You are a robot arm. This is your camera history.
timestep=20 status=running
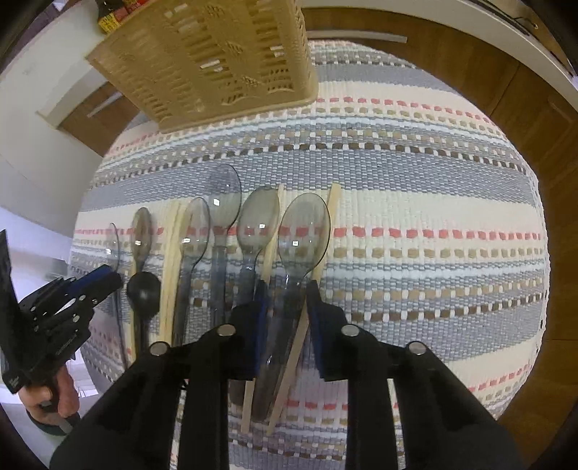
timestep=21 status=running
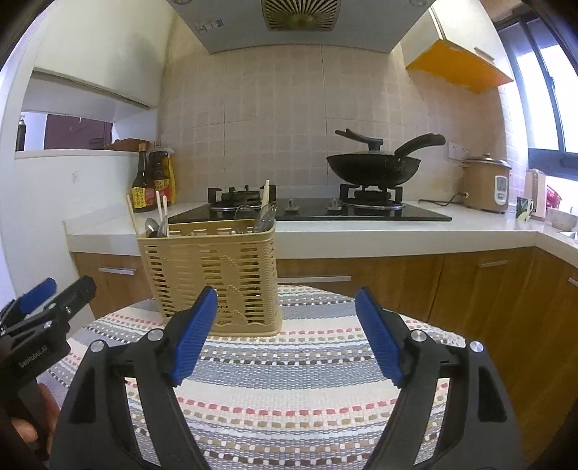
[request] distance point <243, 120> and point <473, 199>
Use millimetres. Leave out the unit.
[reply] 1089
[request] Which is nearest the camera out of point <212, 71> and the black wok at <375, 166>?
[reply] black wok at <375, 166>
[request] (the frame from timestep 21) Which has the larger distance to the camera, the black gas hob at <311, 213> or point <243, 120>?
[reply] point <243, 120>
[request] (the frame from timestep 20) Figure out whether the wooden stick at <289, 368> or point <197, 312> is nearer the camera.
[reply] wooden stick at <289, 368>
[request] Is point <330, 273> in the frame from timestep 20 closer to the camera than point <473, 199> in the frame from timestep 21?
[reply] yes
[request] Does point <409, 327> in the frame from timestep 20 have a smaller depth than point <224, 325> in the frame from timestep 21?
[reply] yes
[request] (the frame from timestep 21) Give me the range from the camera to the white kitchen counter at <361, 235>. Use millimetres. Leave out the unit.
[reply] 376
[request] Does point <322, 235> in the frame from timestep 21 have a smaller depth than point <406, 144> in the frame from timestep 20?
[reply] no
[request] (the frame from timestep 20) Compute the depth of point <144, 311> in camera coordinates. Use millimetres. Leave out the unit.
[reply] 165
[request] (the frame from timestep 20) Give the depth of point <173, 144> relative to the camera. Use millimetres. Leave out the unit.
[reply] 216
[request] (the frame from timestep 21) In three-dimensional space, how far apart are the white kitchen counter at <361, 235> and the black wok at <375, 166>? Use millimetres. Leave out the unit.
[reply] 274
